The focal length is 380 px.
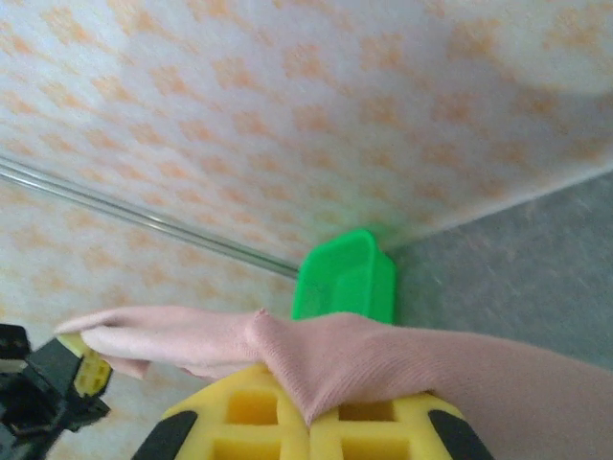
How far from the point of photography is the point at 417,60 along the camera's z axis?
42.2 centimetres

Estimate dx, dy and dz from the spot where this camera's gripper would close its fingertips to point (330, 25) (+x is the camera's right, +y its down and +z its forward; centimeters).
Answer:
(2.2, -25.1, 30.5)

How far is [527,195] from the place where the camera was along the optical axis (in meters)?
0.59

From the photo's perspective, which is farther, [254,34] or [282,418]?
[254,34]

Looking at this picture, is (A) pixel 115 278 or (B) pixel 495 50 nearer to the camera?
(B) pixel 495 50

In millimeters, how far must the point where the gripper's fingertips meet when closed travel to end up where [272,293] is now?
929

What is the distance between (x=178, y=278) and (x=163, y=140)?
37.4cm

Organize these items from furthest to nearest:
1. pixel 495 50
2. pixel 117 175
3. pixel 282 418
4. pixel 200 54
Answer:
pixel 117 175 > pixel 200 54 > pixel 495 50 > pixel 282 418

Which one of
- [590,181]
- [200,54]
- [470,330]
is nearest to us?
[200,54]

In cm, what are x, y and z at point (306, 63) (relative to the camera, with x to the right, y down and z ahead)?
(-0.5, -19.5, 44.6)

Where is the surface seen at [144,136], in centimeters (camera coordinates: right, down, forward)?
(-27.4, -14.9, 61.3)

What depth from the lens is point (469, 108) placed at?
1.546 ft

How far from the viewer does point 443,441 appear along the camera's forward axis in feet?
0.18

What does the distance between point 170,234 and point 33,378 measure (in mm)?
563

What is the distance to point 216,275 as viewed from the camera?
0.93 metres

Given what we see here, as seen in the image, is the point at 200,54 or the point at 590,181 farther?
the point at 590,181

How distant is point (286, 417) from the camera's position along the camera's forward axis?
0.207 feet

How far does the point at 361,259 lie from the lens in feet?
2.72

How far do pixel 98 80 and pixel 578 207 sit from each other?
0.69 meters

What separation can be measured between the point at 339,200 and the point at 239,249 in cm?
36.2

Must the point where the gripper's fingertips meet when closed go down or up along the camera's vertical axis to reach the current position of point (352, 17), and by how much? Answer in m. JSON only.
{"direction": "up", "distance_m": 0.253}

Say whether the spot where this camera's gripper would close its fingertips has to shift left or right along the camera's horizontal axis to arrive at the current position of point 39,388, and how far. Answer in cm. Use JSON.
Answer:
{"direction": "left", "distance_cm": 24.7}

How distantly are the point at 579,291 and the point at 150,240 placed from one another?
817mm

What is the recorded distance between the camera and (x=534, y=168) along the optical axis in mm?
550

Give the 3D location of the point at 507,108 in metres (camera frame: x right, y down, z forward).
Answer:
(0.245, -0.147, 0.463)

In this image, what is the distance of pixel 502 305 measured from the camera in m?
0.56

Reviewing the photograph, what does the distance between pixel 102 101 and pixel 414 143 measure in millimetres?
464
